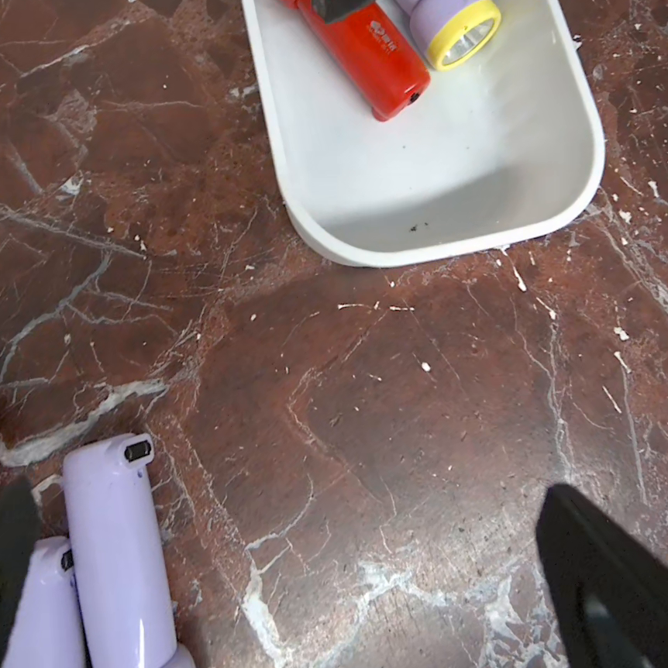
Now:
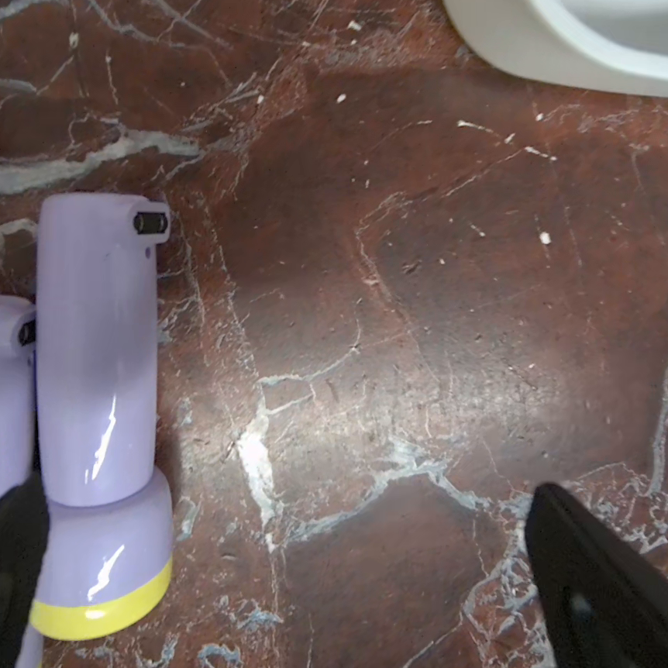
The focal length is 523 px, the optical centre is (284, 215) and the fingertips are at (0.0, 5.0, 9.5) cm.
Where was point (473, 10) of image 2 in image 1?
[312, 243]
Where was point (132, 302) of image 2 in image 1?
[136, 516]
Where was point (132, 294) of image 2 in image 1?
[134, 510]
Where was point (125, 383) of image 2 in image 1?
[143, 583]
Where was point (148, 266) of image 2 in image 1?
[142, 483]
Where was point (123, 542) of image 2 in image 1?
out of view
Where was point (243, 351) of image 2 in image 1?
[229, 527]
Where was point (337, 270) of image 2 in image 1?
[282, 440]
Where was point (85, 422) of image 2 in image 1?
[120, 625]
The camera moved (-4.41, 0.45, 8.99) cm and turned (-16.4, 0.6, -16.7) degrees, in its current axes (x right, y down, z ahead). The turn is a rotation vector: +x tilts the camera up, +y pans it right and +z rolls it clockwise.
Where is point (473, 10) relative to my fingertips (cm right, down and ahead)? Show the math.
Match in image 1: (312, 243)
Lens distortion: small
Without the rotation = (312, 243) rotated by (16.4, -0.6, 16.7) degrees = (320, 100)
Parallax in x = 320 - 473 = -153 px
Pixels from centre = 320 - 284 = 36 px
Depth = (focal length * move right - pixels from centre * move ahead) / parallax = (523 * (-4.41) - 36 * 8.99) / (-153) = (-2306.43 - 323.64) / (-153) = -2630.07 / (-153) = 17.2 cm
Right of the camera ≈ 6.2 cm
Down from the camera ≈ -6.3 cm
Offset = (right, down, depth) - fingertips = (6.2, -6.3, 17.2) - (0.0, 5.0, 9.5) = (6.2, -11.3, 7.7) cm
Between the fingers? no
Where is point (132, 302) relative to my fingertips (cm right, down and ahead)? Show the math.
Match in image 1: (136, 516)
Lens distortion: small, but non-square pixels can throw off triangulation
Depth ≈ 16.1 cm
Right of the camera ≈ -4.7 cm
Down from the camera ≈ 2.5 cm
Offset = (right, down, depth) - fingertips = (-4.7, 2.5, 16.1) - (0.0, 5.0, 9.5) = (-4.7, -2.5, 6.6) cm
Between the fingers? no
